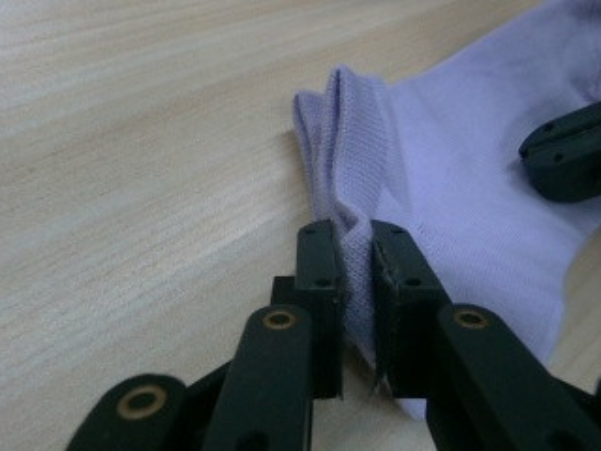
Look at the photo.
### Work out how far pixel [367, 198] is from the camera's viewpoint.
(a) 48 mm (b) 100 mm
(b) 100 mm

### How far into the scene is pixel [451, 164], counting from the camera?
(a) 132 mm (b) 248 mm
(a) 132 mm

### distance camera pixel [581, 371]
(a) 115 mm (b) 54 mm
(a) 115 mm

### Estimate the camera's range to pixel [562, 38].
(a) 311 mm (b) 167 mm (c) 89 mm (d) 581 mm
(b) 167 mm

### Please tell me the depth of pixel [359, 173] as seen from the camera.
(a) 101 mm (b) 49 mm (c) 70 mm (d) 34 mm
(a) 101 mm

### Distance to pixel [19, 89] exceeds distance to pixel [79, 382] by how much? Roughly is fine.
23 mm.

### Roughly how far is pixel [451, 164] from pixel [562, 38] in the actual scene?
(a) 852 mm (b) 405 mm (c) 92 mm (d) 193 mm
(c) 92 mm

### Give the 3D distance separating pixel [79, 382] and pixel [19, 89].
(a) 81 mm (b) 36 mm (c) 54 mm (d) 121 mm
(a) 81 mm

